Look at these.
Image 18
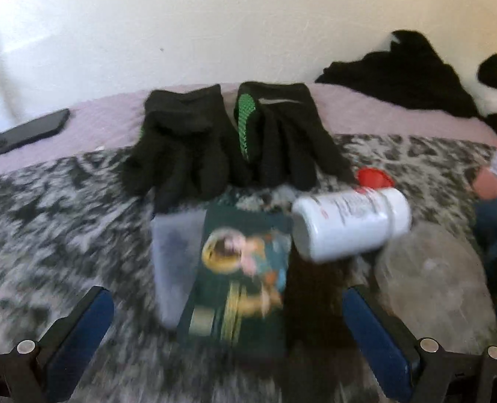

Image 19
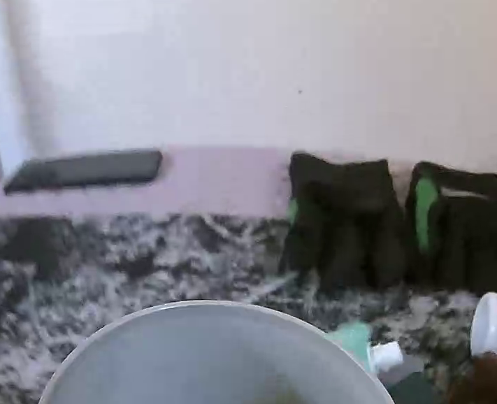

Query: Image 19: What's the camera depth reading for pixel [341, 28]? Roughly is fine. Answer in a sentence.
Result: The camera is separated from pixel [341, 28] by 22 inches.
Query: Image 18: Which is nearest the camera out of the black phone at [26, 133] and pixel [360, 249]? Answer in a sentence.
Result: Looking at the black phone at [26, 133] and pixel [360, 249], the camera sits closer to pixel [360, 249].
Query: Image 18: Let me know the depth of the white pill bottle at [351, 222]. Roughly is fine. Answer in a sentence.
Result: The camera depth at the white pill bottle at [351, 222] is 6 inches.
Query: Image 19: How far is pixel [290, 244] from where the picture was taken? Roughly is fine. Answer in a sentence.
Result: The z-distance from the camera to pixel [290, 244] is 14 inches.
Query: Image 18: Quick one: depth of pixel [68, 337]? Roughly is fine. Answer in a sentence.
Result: The distance from the camera to pixel [68, 337] is 2 inches.
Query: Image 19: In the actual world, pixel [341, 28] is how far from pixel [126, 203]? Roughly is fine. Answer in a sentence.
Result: The actual distance between pixel [341, 28] and pixel [126, 203] is close to 12 inches.
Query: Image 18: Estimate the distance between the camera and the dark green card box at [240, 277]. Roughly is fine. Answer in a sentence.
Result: The distance from the camera to the dark green card box at [240, 277] is 5 inches.
